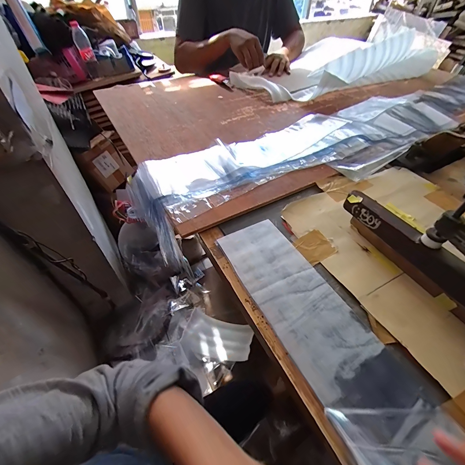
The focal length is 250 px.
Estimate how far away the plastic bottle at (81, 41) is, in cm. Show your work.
Edges: (71, 21), (92, 62)
Real span ≈ 20.7 cm
Span in pixels = √((92 − 71)² + (62 − 21)²) = 46 px
Depth = focal length × real span / span in pixels = 250 × 20.7 / 46 = 112.5 cm
